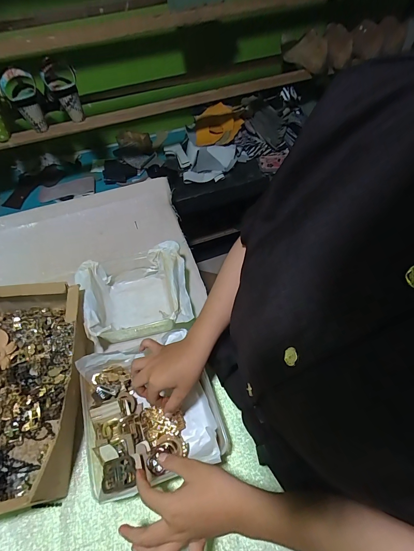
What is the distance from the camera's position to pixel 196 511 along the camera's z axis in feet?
0.982

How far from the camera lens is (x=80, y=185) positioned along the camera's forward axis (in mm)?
1000

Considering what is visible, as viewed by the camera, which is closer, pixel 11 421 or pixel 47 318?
pixel 11 421

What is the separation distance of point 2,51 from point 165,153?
518 mm

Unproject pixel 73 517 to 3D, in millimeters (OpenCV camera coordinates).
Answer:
(-194, 352, 420)

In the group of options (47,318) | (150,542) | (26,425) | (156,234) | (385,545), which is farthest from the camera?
(156,234)

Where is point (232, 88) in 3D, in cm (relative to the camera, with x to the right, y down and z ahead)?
(7.7, -56.2, 86.9)

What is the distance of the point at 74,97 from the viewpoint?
0.715 metres

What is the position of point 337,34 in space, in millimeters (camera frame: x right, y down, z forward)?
(361, -670, 803)

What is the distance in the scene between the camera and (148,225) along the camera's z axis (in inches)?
29.38

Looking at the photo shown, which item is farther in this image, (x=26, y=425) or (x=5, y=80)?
(x=5, y=80)

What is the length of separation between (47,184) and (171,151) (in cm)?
44.7

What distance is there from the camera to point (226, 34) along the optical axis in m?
1.018

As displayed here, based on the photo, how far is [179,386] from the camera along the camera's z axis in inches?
16.37

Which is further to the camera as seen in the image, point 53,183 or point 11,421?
point 53,183

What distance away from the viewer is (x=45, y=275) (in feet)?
2.101

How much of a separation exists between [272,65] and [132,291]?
0.893 metres

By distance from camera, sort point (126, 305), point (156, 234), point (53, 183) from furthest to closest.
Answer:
point (53, 183)
point (156, 234)
point (126, 305)

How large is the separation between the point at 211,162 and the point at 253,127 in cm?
19.7

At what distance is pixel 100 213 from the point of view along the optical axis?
75.4cm

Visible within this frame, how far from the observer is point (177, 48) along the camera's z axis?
3.143 feet

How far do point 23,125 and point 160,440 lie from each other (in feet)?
3.403

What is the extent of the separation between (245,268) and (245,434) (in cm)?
31.8
